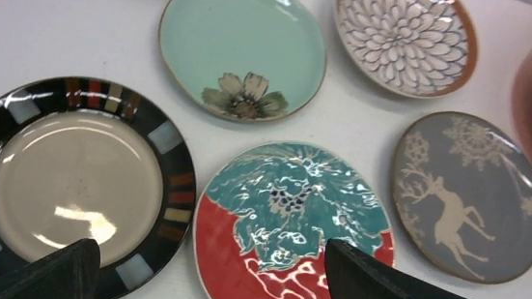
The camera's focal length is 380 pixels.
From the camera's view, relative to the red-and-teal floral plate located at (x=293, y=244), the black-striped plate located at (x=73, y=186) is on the left.
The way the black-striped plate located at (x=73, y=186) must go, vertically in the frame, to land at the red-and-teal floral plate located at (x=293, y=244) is down.
